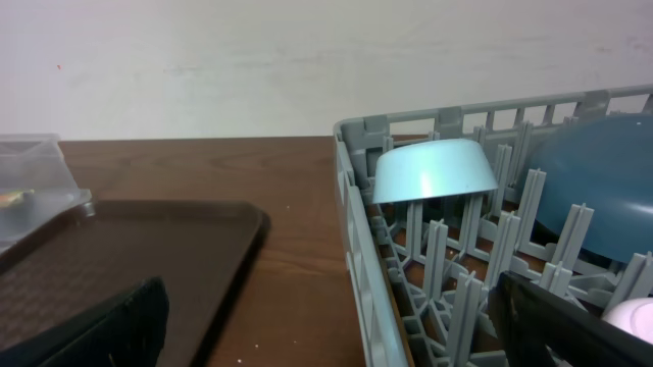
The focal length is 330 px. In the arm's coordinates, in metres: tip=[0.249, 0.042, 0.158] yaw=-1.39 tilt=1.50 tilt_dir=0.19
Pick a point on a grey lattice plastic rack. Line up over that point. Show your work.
Grey lattice plastic rack: pixel (434, 326)
Where the gripper would land: below the picture
Error right in the picture: about 0.069 m
Error up in the picture: about 0.115 m
Picture right, in the arm's axes = (cos(yaw), sin(yaw)) = (cos(-1.39), sin(-1.39)) = (0.180, -0.984)
Picture up, in the arm's axes = (-sin(yaw), cos(yaw)) = (0.984, 0.180)
Move = error right * picture right + error up * picture up = 0.069 * (0.180, -0.984) + 0.115 * (0.984, 0.180) = (0.126, -0.047) m
Target = tip + move = (0.249, 0.042) + (0.126, -0.047) = (0.375, -0.005) m
Distance to move = sqrt(0.126^2 + (-0.047)^2) = 0.134 m
Lined up already (within 0.02 m)? 0.134 >= 0.02, so no
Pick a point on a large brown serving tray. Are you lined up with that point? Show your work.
Large brown serving tray: pixel (112, 244)
Where the gripper would land: below the picture
Error right in the picture: about -0.286 m
Error up in the picture: about 0.253 m
Picture right, in the arm's axes = (cos(yaw), sin(yaw)) = (cos(-1.39), sin(-1.39)) = (0.180, -0.984)
Picture up, in the arm's axes = (-sin(yaw), cos(yaw)) = (0.984, 0.180)
Move = error right * picture right + error up * picture up = -0.286 * (0.180, -0.984) + 0.253 * (0.984, 0.180) = (0.197, 0.327) m
Target = tip + move = (0.249, 0.042) + (0.197, 0.327) = (0.446, 0.369) m
Distance to move = sqrt(0.197^2 + 0.327^2) = 0.382 m
Lined up (within 0.02 m)? 0.382 >= 0.02, so no
